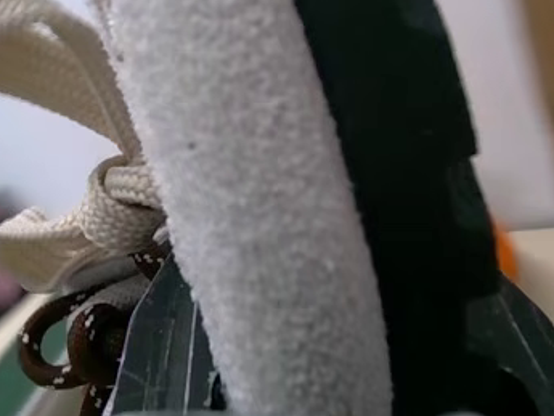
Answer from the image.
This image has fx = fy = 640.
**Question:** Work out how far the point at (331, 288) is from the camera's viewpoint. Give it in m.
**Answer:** 0.061 m.

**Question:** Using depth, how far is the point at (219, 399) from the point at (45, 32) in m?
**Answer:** 0.068 m.

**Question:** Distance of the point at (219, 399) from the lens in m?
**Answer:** 0.068 m.

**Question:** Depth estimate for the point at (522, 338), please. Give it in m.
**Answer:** 0.075 m.

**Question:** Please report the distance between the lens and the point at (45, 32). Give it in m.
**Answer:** 0.102 m.

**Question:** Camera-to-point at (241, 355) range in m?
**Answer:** 0.063 m.

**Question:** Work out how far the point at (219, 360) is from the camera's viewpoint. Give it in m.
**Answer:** 0.065 m.

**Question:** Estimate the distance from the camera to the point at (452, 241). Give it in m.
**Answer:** 0.064 m.

